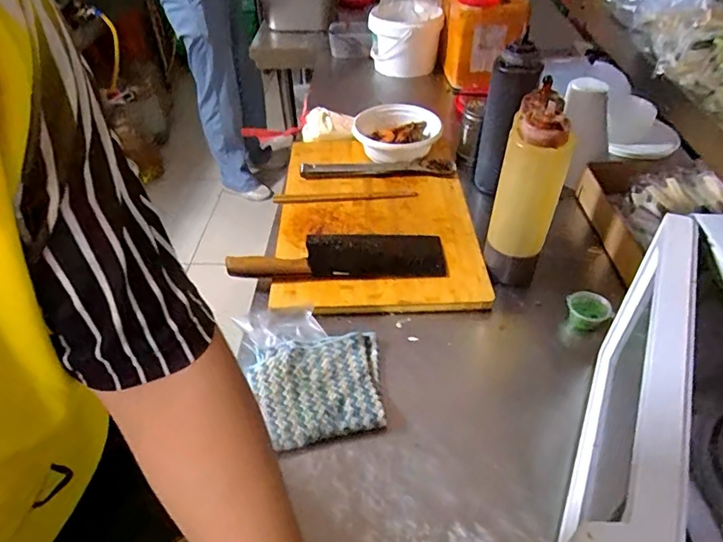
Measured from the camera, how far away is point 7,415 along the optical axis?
0.294m

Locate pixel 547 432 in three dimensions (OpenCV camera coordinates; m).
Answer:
(0.217, 0.190, 0.584)

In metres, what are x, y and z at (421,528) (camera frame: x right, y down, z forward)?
(0.060, 0.256, 0.495)

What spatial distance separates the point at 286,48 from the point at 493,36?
2.114ft

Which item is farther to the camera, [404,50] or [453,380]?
[404,50]

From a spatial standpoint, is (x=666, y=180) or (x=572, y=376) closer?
(x=572, y=376)

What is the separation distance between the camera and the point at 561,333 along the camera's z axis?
68.1cm

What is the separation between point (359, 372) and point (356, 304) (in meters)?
0.123

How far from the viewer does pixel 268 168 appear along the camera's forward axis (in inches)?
91.54

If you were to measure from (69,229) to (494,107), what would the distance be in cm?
75.0

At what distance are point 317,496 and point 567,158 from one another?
480 millimetres

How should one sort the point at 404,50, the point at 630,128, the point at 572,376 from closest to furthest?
1. the point at 572,376
2. the point at 630,128
3. the point at 404,50

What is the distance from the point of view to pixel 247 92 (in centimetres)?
206.7

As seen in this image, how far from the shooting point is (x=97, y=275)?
0.864 ft

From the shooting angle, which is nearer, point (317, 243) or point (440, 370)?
point (440, 370)

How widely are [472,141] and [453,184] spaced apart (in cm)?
10.9

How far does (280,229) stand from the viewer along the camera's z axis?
2.730 ft

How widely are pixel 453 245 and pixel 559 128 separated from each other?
25.1cm

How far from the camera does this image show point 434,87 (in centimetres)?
120.7

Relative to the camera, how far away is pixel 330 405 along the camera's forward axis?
1.888 feet

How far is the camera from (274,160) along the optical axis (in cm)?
233.3

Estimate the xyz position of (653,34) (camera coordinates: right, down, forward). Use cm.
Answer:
(35.7, -28.9, 61.0)

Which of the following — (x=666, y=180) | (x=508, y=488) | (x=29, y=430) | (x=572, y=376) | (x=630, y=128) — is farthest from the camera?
(x=630, y=128)
